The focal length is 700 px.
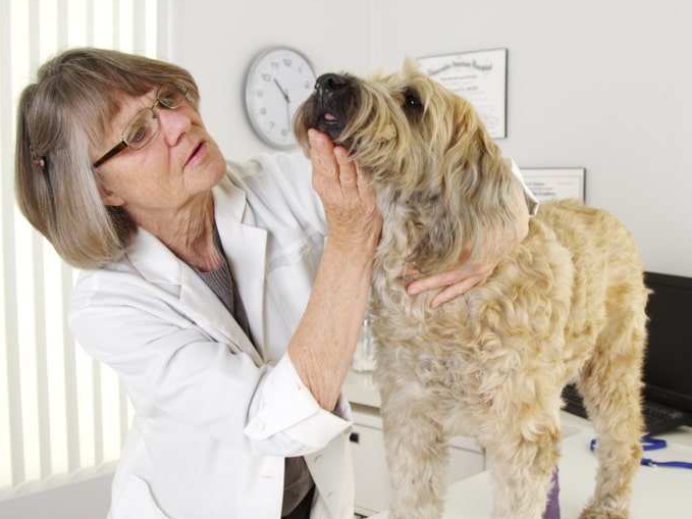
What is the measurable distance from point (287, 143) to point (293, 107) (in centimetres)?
18

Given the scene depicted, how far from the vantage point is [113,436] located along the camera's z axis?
3.03 meters

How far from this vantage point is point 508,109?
311cm

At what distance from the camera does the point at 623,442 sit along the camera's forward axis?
1.72 metres

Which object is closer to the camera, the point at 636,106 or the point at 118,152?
the point at 118,152

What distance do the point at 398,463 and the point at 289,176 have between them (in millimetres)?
696

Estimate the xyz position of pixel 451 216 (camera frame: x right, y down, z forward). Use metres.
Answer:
(0.20, -0.08, 1.29)

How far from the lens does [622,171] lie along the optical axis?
2703 millimetres

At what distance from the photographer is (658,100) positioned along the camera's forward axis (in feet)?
8.45

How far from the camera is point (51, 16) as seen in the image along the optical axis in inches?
106

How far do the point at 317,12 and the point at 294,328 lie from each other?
251 centimetres

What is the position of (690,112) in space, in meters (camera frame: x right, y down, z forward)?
(1.27, -0.54, 2.49)

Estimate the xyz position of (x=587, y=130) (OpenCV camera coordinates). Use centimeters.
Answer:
(100, -53, 281)

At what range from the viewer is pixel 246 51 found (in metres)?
3.31

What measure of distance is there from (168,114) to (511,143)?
6.75 ft

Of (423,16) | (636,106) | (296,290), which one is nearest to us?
(296,290)

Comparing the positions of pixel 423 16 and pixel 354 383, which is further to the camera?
pixel 423 16

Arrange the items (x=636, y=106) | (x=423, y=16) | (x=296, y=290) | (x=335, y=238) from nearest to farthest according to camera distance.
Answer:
(x=335, y=238) → (x=296, y=290) → (x=636, y=106) → (x=423, y=16)

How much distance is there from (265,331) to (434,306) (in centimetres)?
41

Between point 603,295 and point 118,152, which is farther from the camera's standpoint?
point 603,295

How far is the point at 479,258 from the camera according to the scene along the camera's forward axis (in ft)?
4.17

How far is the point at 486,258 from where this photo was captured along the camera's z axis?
4.20 feet

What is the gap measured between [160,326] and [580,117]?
2121mm
